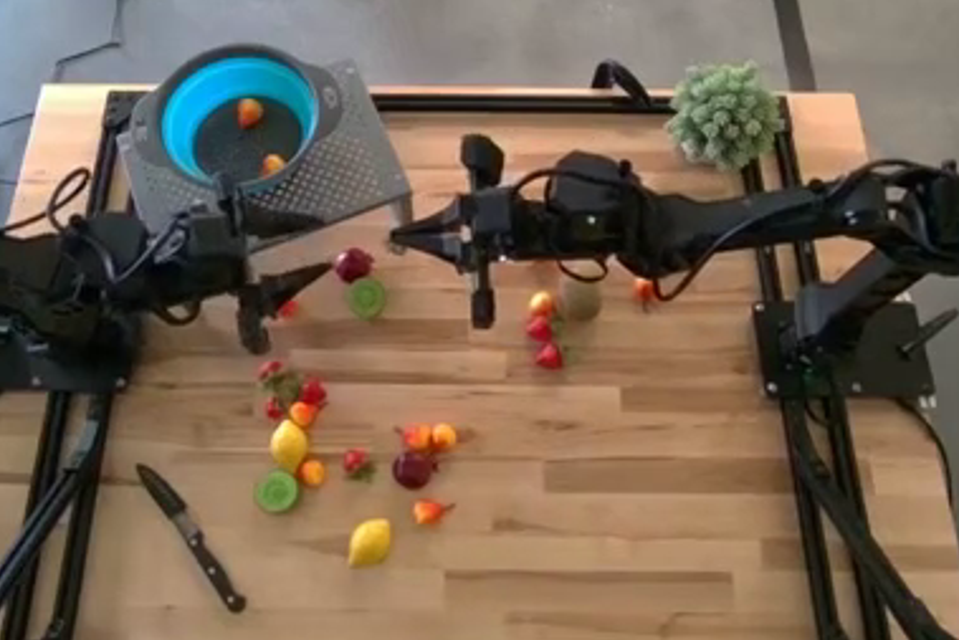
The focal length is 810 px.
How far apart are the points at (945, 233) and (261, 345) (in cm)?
59.9
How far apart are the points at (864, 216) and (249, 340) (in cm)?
53.9
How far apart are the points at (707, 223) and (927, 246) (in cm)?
17.5
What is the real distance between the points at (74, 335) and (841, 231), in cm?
79.4
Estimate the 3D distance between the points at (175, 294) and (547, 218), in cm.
36.0
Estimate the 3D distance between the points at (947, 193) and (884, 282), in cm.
12.3
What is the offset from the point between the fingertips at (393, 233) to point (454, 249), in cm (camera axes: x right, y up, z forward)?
5.9, -1.4, -2.6
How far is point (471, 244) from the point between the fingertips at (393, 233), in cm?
7.8
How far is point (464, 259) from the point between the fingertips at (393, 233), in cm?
8.0
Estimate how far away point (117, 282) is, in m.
0.71
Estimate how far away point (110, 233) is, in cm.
69.6
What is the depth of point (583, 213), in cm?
69.9
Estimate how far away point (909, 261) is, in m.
0.68
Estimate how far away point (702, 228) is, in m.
0.74
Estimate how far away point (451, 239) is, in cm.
76.8
